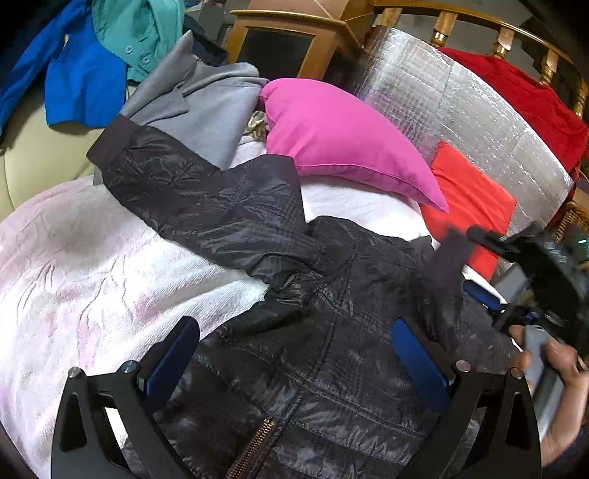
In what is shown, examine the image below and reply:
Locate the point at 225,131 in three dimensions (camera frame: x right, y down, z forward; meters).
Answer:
(-0.130, -0.224, 0.369)

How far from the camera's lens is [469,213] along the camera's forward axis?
565 mm

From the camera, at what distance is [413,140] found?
0.686m

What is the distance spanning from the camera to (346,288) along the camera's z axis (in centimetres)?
26.0

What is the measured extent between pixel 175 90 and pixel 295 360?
0.516 m

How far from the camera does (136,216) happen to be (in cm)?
25.1

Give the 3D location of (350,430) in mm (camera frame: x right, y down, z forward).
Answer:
(47, 151, 142)

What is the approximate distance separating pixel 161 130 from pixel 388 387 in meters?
0.499

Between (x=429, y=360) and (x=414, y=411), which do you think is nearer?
(x=429, y=360)

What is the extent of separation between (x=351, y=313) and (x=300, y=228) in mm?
109

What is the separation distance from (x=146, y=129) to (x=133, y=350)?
0.340 metres

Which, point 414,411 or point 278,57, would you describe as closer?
point 414,411

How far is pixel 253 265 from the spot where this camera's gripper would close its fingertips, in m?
0.087

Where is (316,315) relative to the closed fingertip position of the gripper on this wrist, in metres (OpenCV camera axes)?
(0.022, 0.030, 0.090)

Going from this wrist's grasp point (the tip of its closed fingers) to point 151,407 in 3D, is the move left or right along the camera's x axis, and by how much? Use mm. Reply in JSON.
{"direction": "left", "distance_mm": 50}

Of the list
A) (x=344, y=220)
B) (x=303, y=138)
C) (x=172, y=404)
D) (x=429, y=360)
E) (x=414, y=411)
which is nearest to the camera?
(x=429, y=360)

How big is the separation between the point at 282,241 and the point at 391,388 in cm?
18.7

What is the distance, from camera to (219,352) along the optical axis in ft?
0.499

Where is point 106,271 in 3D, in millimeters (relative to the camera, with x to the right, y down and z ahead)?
(-206, 23, 183)

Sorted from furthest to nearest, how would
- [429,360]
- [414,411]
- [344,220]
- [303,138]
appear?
[344,220] → [303,138] → [414,411] → [429,360]

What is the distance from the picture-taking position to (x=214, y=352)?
0.150 metres

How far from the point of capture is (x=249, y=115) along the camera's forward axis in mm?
399

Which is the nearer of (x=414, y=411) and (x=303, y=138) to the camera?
(x=414, y=411)

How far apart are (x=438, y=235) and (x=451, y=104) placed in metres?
0.497

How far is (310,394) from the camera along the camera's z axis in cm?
15.7

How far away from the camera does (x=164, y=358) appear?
70 millimetres

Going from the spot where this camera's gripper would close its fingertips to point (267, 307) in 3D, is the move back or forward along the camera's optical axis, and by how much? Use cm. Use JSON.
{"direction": "forward", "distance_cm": 6.7}
